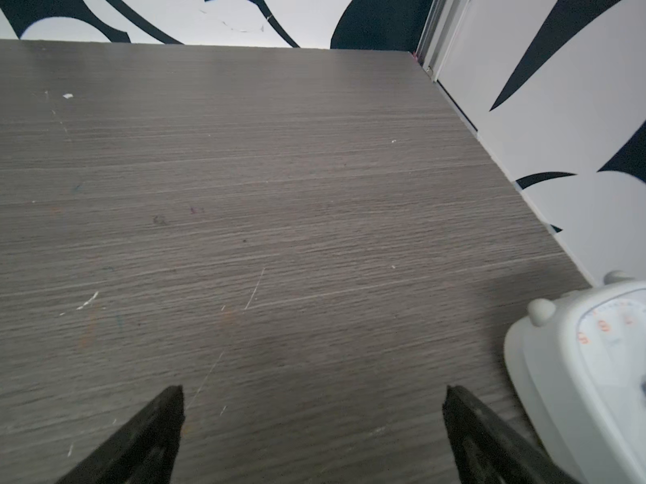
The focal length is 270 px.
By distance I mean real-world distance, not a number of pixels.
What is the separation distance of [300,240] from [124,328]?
0.11 m

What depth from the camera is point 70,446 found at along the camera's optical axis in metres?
0.12

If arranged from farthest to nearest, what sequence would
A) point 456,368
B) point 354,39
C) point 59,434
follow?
point 354,39
point 456,368
point 59,434

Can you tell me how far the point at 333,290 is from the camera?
17.4 centimetres

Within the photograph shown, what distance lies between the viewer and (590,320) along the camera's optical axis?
0.13 meters

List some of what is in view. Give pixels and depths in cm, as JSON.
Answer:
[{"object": "white square clock", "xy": [638, 377], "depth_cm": 12.3}]

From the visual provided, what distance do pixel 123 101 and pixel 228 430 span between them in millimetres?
294

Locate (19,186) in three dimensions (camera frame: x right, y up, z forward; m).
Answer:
(-0.219, 0.038, 0.191)

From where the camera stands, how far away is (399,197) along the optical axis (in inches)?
9.14

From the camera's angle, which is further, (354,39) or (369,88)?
(354,39)

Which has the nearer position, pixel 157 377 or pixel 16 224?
pixel 157 377

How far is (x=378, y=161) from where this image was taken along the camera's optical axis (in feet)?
0.84

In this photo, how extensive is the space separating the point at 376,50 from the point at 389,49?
0.81 inches

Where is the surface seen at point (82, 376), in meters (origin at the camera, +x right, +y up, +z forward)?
(-0.119, -0.063, 0.131)

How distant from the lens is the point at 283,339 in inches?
6.02

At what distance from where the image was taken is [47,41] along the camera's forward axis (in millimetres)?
311

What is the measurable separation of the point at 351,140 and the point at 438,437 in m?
0.23

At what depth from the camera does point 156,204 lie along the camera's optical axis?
19.6cm
